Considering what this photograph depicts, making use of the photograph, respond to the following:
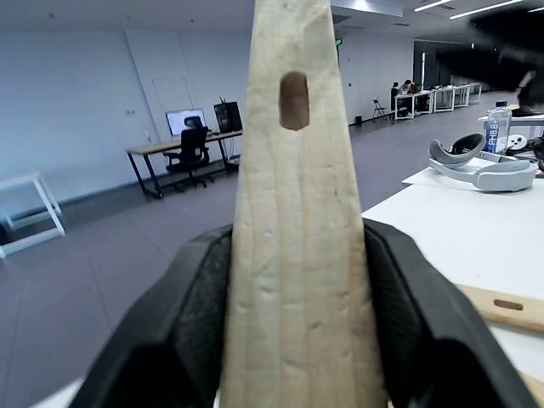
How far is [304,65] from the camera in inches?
3.56

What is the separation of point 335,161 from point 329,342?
52 mm

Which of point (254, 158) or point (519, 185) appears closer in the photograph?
point (254, 158)

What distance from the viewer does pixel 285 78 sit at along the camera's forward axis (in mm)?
90

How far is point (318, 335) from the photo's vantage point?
0.07m

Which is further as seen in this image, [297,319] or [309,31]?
[309,31]

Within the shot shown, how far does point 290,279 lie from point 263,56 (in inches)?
3.06

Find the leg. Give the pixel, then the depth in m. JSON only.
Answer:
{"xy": [297, 221], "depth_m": 0.076}

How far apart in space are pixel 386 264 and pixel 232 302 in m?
0.04

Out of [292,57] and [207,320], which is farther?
[292,57]

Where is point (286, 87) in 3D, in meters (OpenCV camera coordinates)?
(0.002, -0.046, 0.092)

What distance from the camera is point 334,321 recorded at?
0.07 meters

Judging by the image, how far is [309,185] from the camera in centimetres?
7.9

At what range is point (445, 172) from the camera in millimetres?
766

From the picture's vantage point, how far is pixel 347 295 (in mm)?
69

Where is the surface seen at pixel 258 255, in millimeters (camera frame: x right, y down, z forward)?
(-6, 11, 75)

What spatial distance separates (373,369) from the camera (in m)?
0.06

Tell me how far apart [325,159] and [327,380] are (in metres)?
0.06
